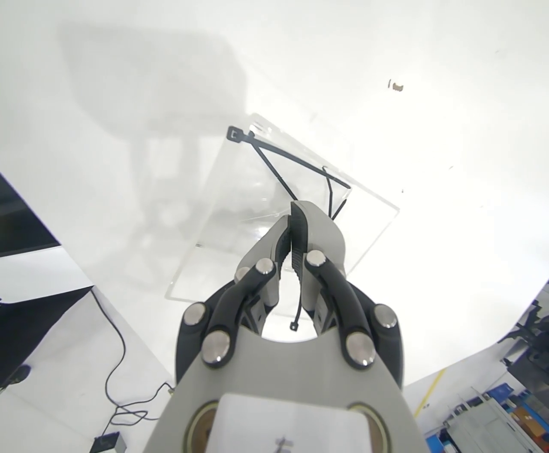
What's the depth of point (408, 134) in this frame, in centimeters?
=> 13.6
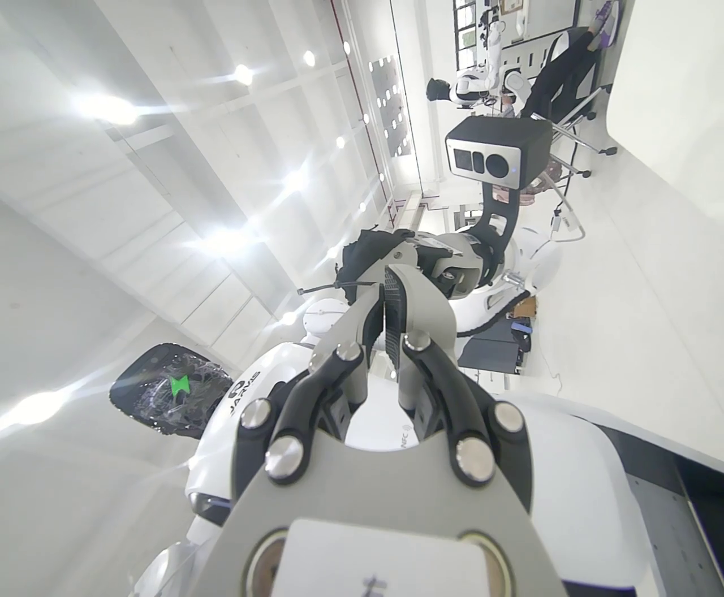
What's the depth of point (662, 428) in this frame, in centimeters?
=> 124.8
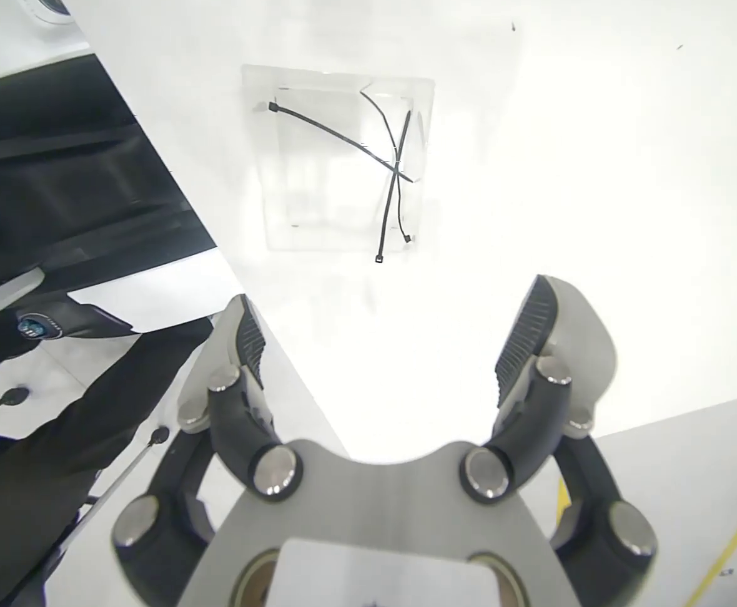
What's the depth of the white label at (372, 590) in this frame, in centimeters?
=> 4.9
